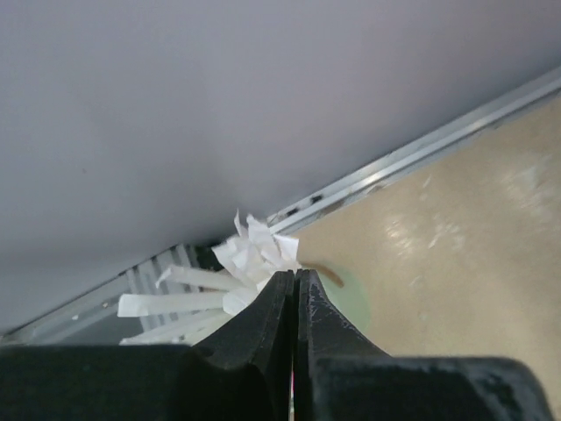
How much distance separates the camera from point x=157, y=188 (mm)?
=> 323 millimetres, roughly.
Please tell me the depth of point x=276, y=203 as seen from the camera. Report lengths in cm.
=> Looks like 46.8 centimetres.
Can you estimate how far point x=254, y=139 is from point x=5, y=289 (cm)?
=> Roughly 30.6 centimetres in a straight line.
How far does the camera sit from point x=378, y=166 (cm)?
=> Maybe 44.3 centimetres.
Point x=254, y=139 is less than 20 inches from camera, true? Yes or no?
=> Yes
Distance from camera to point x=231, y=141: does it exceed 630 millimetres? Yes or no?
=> No
